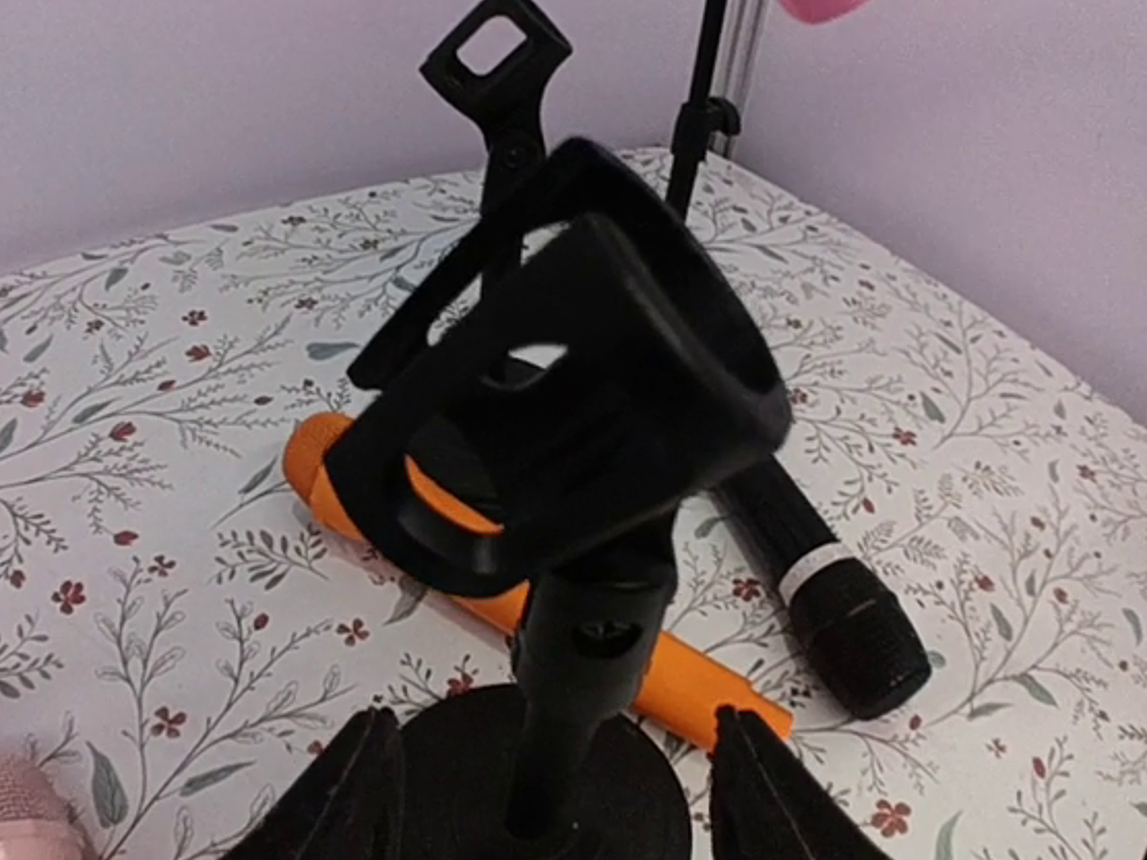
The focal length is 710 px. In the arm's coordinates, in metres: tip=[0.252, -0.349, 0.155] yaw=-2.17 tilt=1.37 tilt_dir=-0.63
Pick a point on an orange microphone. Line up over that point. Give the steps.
Orange microphone: at (687, 685)
Where the gripper would land: below the picture
Offset right in the picture ≈ 0.065 m
Offset up in the picture ≈ 0.078 m
Picture right, in the arm's axes = (cos(yaw), sin(yaw)) = (cos(-2.17), sin(-2.17)) = (-0.564, -0.826)
Picture up, in the arm's axes = (-sin(yaw), cos(yaw)) = (0.826, -0.564)
Move = offset right × picture right + offset up × picture up = 0.065 × (-0.564, -0.826) + 0.078 × (0.826, -0.564) = (0.028, -0.098) m
Goal = tip + move = (0.252, -0.349) + (0.028, -0.098) = (0.280, -0.447) m
Length of the move = √(0.028² + (-0.098)²) = 0.102 m
Already lined up (within 0.02 m)? 0.102 ≥ 0.02, so no
